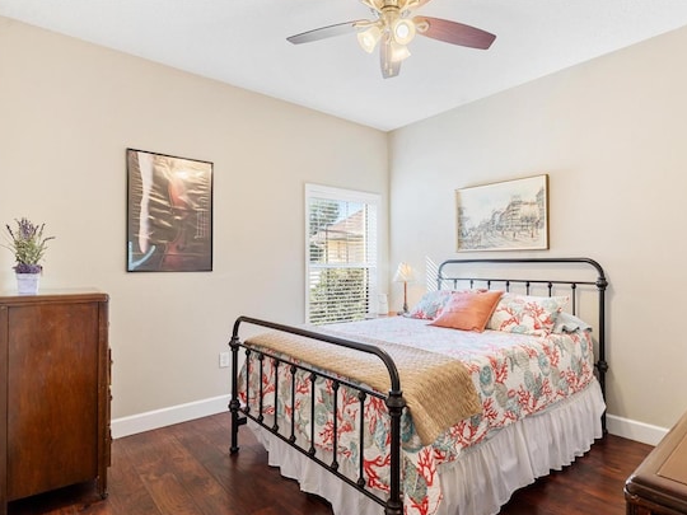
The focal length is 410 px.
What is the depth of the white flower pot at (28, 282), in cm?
212.3
